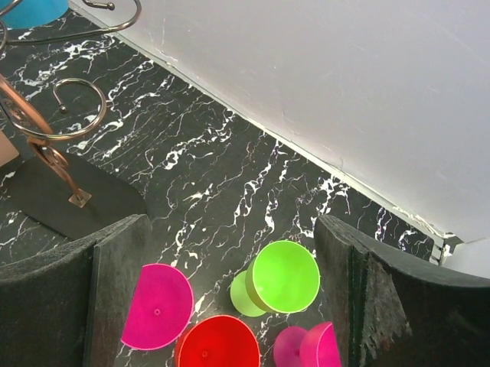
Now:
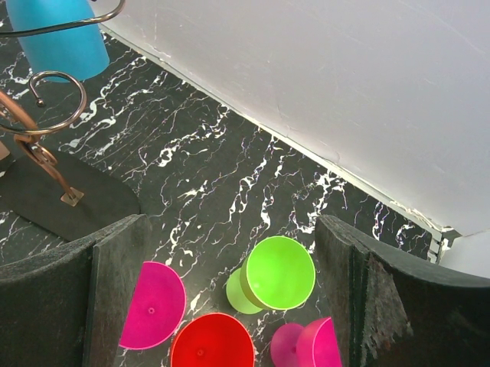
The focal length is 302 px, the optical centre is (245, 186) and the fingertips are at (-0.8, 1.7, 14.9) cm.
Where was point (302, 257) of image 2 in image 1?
[306, 261]
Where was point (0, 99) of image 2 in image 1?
[18, 103]
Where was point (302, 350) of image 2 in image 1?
[305, 353]
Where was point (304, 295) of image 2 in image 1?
[308, 299]
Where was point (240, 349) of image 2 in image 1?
[244, 351]
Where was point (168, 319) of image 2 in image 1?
[174, 320]
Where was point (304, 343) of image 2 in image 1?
[307, 347]
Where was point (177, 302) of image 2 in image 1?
[183, 304]
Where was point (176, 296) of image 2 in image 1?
[182, 297]
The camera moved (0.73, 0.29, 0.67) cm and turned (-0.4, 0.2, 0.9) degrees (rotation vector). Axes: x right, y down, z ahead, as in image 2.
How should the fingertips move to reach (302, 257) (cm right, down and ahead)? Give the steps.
Match in image 1: (306, 261)
Lens distortion: small
Corrected for the turn = (306, 261) rotated by (0.4, -0.2, -0.9) degrees = (306, 258)
Disparity in x = 306 - 302 = 4 px, too small to triangulate
Depth ≈ 36.9 cm
Right of the camera = (x - centre x) × depth / focal length = (302 - 245) × 36.9 / 302 = 7.0 cm
Down from the camera = (y - centre y) × depth / focal length = (257 - 186) × 36.9 / 302 = 8.7 cm
Offset = (right, down, depth) - fingertips = (7.0, 8.7, 36.9) - (-0.8, 1.7, 14.9) = (7.8, 7.0, 22.0) cm
If I closed now, would that point be between the fingertips? no
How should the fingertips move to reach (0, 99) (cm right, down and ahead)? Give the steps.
Match in image 1: (18, 103)
Lens distortion: small
Corrected for the turn = (18, 103) rotated by (0.4, -0.2, -0.9) degrees = (15, 104)
Disparity in x = 15 - 0 = 15 px
Pixels from centre = 15 - 245 = -230 px
Depth = (focal length × move right - pixels from centre × move ahead) / disparity = (302 × 0.73 - (-230) × 0.67) / 15 = (220.46 - (-154.1)) / 15 = 374.56 / 15 = 25.0 cm
Right of the camera ≈ -20.6 cm
Down from the camera ≈ -7.2 cm
Offset = (right, down, depth) - fingertips = (-20.6, -7.2, 25.0) - (-0.8, 1.7, 14.9) = (-19.8, -8.9, 10.1) cm
If I closed now, would that point be between the fingertips? no
